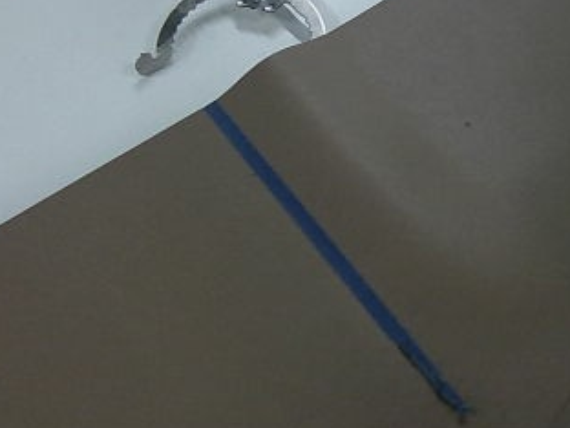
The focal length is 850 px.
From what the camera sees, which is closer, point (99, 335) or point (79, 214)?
point (99, 335)

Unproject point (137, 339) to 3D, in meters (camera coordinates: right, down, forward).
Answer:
(-0.080, 0.068, 0.478)

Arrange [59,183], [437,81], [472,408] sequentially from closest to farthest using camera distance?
[472,408] → [437,81] → [59,183]

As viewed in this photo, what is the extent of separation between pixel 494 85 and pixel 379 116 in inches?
3.11

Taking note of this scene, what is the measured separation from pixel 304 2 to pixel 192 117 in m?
0.211

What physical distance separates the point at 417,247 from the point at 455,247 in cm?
2.2

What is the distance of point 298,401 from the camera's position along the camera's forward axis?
45.4 centimetres

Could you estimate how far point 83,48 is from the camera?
0.722 meters

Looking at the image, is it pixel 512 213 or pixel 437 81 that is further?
pixel 437 81

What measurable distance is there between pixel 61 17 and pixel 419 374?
46.5 centimetres

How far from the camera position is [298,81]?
55.1 cm

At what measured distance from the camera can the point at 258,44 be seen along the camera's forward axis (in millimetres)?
706

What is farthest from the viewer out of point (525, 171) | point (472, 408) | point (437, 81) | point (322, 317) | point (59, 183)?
point (59, 183)

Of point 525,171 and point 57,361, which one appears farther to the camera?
point 525,171

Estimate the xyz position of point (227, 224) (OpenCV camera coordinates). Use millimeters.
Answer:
(-34, 6, 508)

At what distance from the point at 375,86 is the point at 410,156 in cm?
5.7

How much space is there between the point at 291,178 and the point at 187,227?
0.069 meters

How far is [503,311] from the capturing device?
1.529ft

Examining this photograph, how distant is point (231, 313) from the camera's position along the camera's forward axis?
48.1 centimetres

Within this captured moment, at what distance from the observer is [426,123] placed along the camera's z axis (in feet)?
1.738

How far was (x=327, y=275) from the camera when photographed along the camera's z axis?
1.595ft

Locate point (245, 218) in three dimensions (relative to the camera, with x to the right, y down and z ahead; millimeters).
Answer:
(-23, 3, 508)

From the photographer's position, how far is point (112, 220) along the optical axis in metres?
0.516
